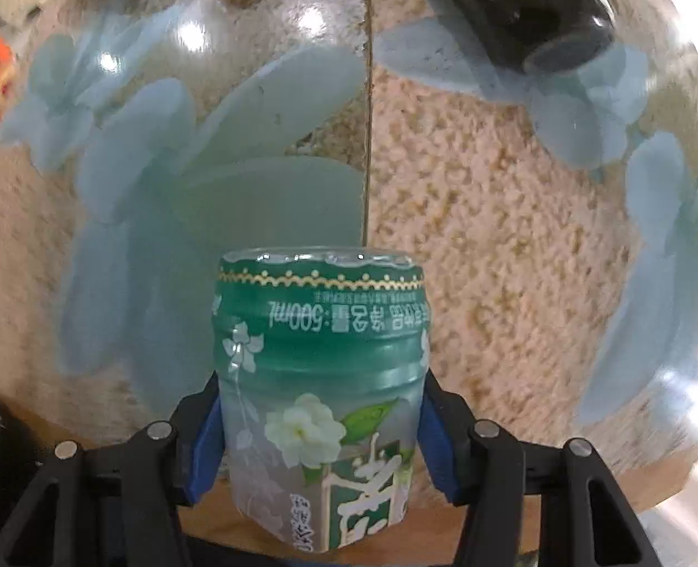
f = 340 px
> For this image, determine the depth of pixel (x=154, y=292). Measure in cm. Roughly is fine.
About 21 cm from the camera.
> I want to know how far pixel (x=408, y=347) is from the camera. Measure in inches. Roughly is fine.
Its depth is about 4 in.
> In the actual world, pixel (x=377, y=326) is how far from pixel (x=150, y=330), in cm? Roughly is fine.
Around 19 cm.
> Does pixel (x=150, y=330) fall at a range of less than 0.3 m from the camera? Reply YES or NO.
YES
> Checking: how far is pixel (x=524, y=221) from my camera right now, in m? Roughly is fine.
Around 0.19 m.
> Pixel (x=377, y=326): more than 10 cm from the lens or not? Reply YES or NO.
NO
